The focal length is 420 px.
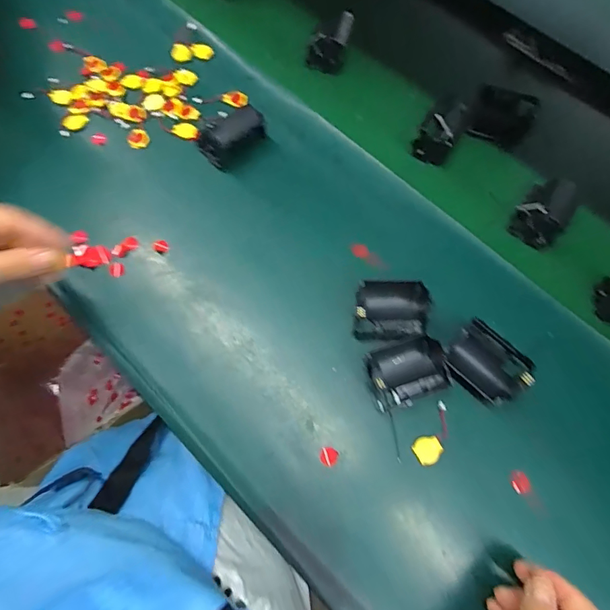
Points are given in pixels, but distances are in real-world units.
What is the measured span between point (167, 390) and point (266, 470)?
0.393ft

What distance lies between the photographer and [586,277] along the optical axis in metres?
0.449

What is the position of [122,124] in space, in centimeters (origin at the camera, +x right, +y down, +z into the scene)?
(-21.9, -21.6, 50.0)

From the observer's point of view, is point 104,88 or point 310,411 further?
point 104,88

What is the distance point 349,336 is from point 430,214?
164mm

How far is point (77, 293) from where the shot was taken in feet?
1.397

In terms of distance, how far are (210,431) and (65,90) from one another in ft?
1.487

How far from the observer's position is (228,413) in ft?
1.270

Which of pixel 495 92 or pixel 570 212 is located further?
pixel 495 92

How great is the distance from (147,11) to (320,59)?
9.66 inches

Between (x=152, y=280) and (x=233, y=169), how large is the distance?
0.160m

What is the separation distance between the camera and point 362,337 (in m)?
0.412

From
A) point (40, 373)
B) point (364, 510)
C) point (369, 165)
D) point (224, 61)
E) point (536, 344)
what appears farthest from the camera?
point (40, 373)

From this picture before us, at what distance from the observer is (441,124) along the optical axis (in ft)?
1.538

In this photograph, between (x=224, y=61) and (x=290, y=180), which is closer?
(x=290, y=180)

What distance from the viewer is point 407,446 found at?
0.377 meters

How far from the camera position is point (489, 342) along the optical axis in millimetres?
398

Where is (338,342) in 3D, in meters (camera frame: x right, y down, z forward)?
(0.033, 0.037, 0.415)

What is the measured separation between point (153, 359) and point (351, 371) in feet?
0.635

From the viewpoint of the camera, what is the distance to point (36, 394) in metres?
1.011

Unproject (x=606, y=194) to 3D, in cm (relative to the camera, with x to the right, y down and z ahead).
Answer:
(40.1, -14.7, 55.3)

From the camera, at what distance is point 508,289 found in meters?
0.435

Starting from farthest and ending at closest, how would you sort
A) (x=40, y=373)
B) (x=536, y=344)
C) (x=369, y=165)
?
1. (x=40, y=373)
2. (x=369, y=165)
3. (x=536, y=344)
